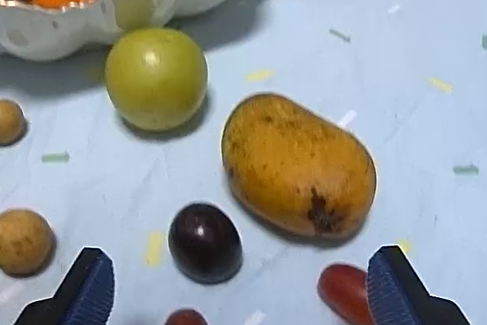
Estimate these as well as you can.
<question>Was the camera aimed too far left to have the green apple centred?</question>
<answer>no</answer>
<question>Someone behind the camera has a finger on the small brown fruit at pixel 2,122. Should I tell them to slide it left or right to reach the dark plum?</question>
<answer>right</answer>
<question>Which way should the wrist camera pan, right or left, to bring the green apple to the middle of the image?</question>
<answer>left</answer>
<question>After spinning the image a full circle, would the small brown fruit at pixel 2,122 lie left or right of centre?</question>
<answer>left</answer>
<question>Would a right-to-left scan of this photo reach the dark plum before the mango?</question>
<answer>no</answer>
